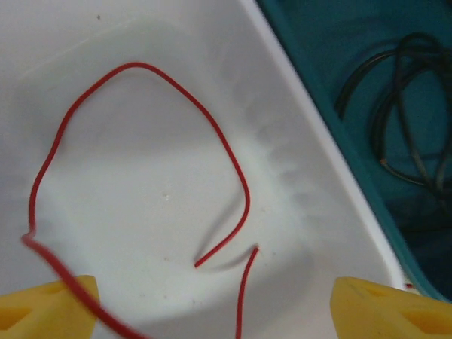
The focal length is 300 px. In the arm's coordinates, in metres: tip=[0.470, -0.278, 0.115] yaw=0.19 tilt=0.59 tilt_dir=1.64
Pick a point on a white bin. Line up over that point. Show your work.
White bin: at (143, 173)
Spot straight below the gripper: (203, 238)
Error right in the image ≈ -0.039 m
Error up in the image ≈ 0.041 m
Image right, in the arm's axes = (cos(yaw), sin(yaw)) = (cos(0.19), sin(0.19)) = (0.982, 0.189)
Image up, in the arm's axes = (-sin(yaw), cos(yaw)) = (-0.189, 0.982)
Move = error right × image right + error up × image up = -0.039 × (0.982, 0.189) + 0.041 × (-0.189, 0.982) = (-0.046, 0.033) m
New position = tip + move = (0.470, -0.278) + (-0.046, 0.033) = (0.424, -0.245) m
Distance to move = √((-0.046)² + 0.033²) = 0.057 m
Already lined up (within 0.02 m)? 0.057 ≥ 0.02, so no
